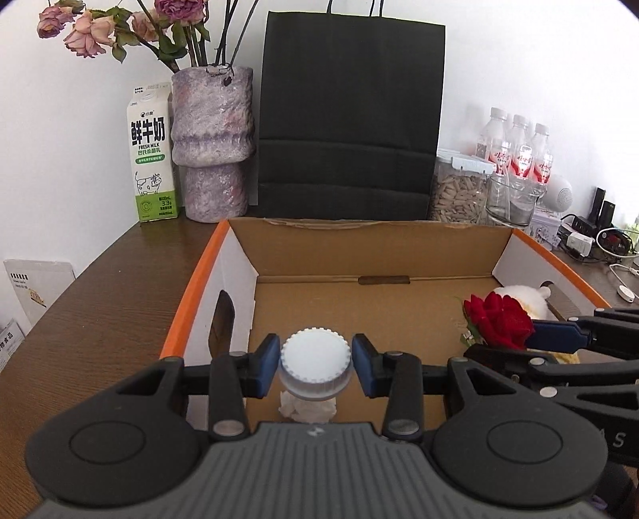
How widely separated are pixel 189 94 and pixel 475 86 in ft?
1.62

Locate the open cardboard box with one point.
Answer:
(359, 239)

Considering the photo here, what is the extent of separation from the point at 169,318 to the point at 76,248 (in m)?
0.60

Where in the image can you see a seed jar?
(459, 191)

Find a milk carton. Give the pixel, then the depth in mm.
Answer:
(151, 155), 402 mm

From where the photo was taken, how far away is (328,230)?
0.942ft

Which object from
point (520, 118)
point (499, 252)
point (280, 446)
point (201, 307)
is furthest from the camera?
point (520, 118)

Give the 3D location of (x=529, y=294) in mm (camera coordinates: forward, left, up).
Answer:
(216, -189, -24)

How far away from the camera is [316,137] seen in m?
0.39

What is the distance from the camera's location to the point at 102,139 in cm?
46.2

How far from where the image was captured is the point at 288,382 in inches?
5.18

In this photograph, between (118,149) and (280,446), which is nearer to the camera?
(280,446)

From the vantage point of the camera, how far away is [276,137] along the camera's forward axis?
38.7 cm

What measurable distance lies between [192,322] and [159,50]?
0.40 meters

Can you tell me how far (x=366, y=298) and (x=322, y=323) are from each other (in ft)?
0.19

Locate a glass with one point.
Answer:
[511,195]

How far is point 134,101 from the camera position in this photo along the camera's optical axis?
1.179 feet

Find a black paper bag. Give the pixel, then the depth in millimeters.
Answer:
(347, 115), 372 millimeters

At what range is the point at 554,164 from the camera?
19.24 inches

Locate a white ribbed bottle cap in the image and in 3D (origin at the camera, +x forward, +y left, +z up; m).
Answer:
[315,357], at (0.135, 0.001, -0.042)

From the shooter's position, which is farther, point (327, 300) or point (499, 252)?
point (499, 252)

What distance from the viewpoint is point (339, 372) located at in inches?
4.99

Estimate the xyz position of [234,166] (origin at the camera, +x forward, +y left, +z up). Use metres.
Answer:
(0.426, 0.126, 0.154)
